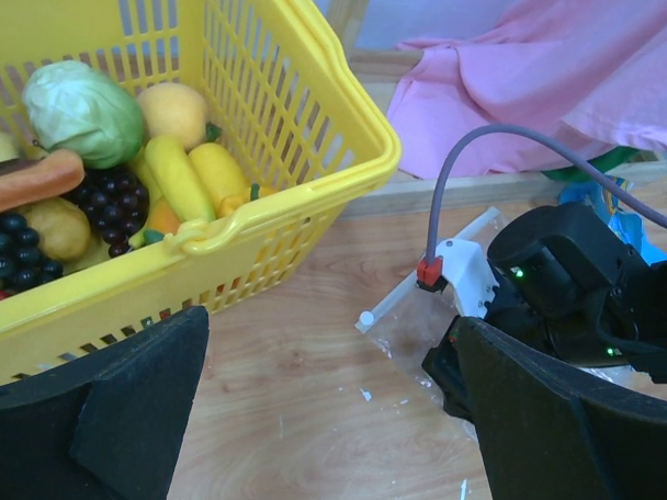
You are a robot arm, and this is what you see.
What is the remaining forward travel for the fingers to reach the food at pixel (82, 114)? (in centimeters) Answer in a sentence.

In the pointing direction, the distance still to close between the jaws and the food at pixel (82, 114) is 24.6 centimeters.

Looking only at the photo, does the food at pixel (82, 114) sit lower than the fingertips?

No.

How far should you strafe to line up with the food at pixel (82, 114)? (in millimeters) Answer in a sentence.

The sideways correction needed to align the end effector with the food at pixel (82, 114) is 219 millimeters to the left.

